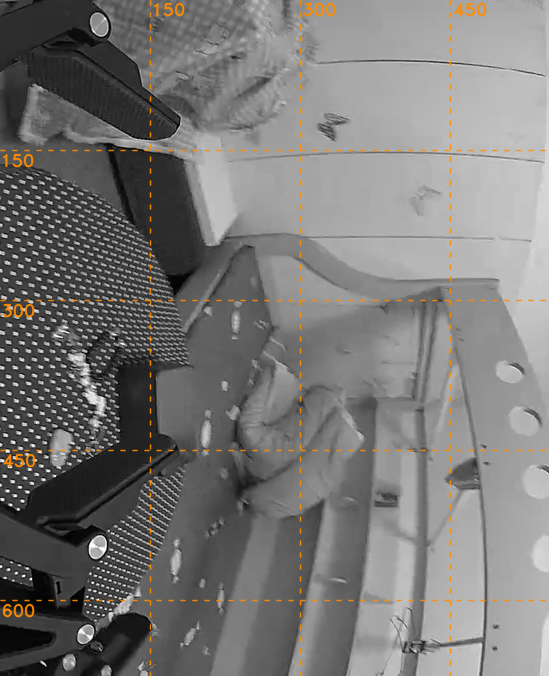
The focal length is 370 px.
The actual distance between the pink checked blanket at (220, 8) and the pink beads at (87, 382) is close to 74 centimetres.
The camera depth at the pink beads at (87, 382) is 38 centimetres.
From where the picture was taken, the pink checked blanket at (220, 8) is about 51 centimetres away.
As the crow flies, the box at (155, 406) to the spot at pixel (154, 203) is 112 centimetres.
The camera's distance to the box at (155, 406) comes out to 43 centimetres.
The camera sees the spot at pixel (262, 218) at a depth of 166 centimetres.
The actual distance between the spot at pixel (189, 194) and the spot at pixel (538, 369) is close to 226 centimetres.
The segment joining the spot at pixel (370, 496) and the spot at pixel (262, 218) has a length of 154 centimetres.
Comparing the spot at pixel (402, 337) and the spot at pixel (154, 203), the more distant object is the spot at pixel (402, 337).
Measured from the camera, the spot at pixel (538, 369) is 190 centimetres away.
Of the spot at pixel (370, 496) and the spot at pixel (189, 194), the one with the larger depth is the spot at pixel (370, 496).
